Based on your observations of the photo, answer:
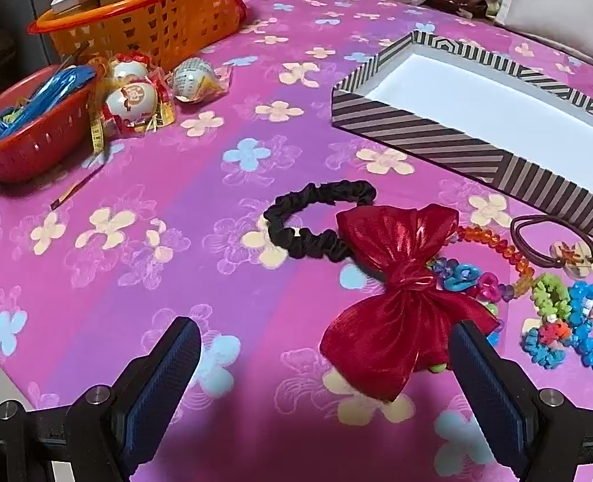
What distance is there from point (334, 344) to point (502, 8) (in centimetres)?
100.8

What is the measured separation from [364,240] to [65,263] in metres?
0.206

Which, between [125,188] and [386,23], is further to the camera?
[386,23]

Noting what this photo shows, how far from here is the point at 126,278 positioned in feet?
0.681

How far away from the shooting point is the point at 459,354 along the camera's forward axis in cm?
10.1

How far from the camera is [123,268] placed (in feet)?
0.699

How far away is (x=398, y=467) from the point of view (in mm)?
135

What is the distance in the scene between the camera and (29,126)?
219mm

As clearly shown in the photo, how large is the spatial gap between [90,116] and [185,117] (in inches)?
3.78

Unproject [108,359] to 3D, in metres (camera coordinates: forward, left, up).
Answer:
(0.173, 0.107, -0.067)

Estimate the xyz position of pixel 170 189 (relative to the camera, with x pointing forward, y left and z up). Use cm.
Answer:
(25.8, 9.6, 3.8)

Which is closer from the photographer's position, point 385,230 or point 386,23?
point 385,230

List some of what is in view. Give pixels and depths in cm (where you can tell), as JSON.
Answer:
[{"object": "red bowl", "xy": [27, 133], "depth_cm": 22.4}, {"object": "red bow", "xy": [401, 300], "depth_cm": 17.3}, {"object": "brown hair tie", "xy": [553, 240]}, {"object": "black scrunchie", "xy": [312, 215], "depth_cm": 23.6}, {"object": "orange basket", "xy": [156, 12], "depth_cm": 32.0}, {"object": "striped box", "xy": [491, 147], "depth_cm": 22.3}]

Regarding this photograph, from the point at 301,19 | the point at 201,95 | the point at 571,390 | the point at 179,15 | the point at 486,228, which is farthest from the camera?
the point at 301,19

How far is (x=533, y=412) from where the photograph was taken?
0.062 m

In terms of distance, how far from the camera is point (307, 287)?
0.660ft

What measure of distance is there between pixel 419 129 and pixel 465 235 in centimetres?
9.1

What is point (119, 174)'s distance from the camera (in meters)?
0.274
